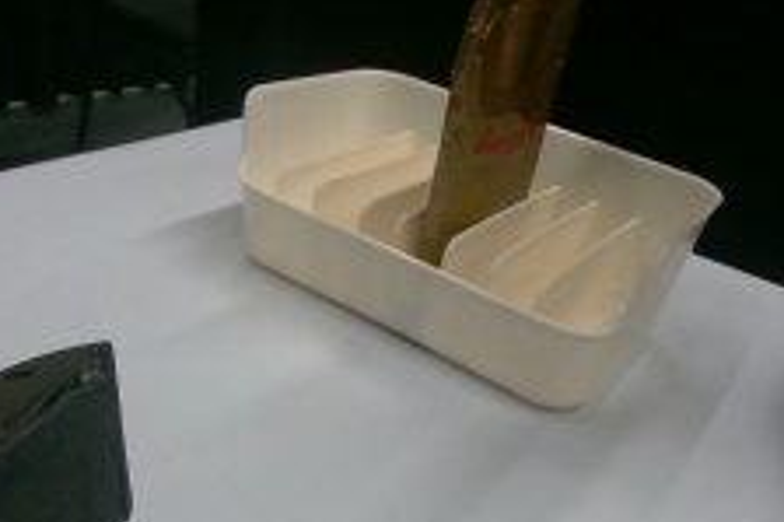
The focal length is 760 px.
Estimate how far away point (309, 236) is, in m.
0.390
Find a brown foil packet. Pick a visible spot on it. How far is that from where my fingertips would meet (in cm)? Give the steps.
Where the fingertips would meet: pixel (484, 401), depth ≈ 11.4 cm
Brown foil packet: pixel (516, 43), depth ≈ 33.6 cm
Forward = object depth − fingertip depth = 33.6 − 11.4 = 22.2 cm
Right of the fingertips ≈ 3.3 cm
Down from the fingertips ≈ -14.4 cm
Total distance = √(forward² + right² + down²) = √(22.2² + 3.3² + (-14.4)²) = 26.7 cm
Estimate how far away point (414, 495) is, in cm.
30.1
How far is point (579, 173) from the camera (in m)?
0.438
